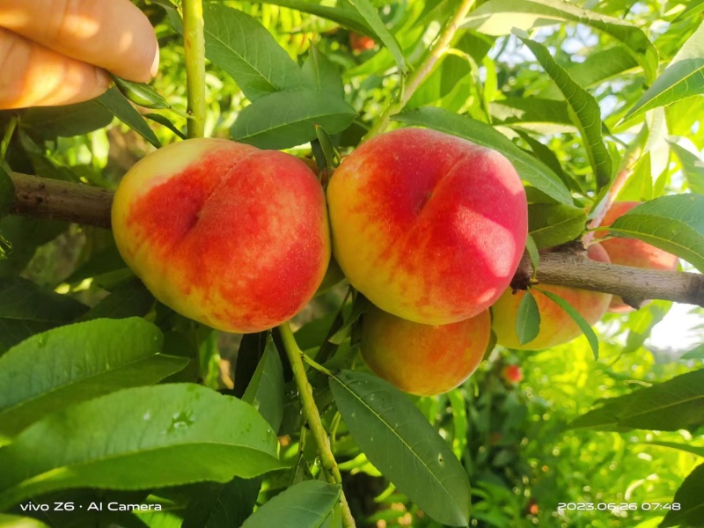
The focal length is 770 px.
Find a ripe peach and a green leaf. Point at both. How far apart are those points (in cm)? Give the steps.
Ripe peach: pixel (223, 232), depth ≈ 24.4 cm
Green leaf: pixel (490, 142), depth ≈ 27.6 cm
Gap across the image ≈ 9.7 cm
Depth gap = 27.6 - 24.4 = 3.2 cm
Distance = √(gap across the image² + depth gap²) = √(9.7² + 3.2²) = 10.2 cm
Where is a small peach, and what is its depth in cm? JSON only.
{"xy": [423, 351], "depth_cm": 31.9}
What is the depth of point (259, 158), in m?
0.257
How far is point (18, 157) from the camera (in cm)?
34.4
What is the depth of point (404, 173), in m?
0.253
